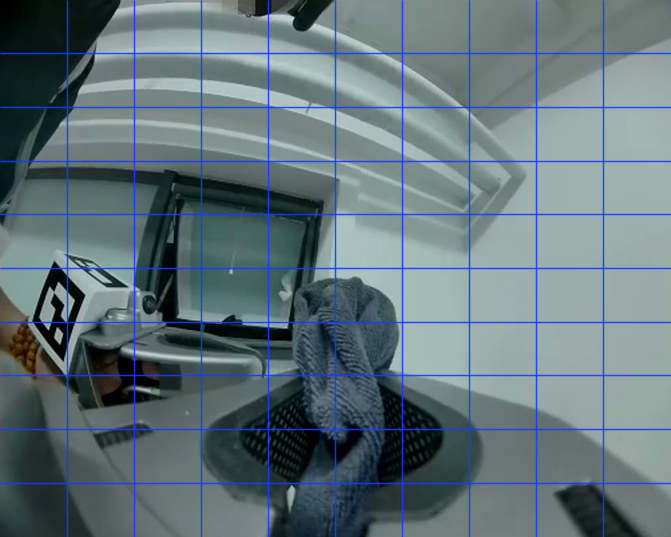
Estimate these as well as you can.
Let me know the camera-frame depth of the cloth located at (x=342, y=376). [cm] 8.2
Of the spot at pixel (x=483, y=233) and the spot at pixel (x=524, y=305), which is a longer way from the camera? spot at pixel (x=483, y=233)
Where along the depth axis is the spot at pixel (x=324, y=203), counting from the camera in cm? 118.2
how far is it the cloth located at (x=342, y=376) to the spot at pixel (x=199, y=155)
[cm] 120.1
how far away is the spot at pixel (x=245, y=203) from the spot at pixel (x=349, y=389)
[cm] 121.4
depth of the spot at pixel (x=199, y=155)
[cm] 84.7
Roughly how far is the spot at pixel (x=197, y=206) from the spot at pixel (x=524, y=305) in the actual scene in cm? 195.2
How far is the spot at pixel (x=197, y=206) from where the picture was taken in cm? 106.1
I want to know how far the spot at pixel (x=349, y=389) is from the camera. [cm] 7.9
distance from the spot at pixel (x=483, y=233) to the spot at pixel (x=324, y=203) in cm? 108.3
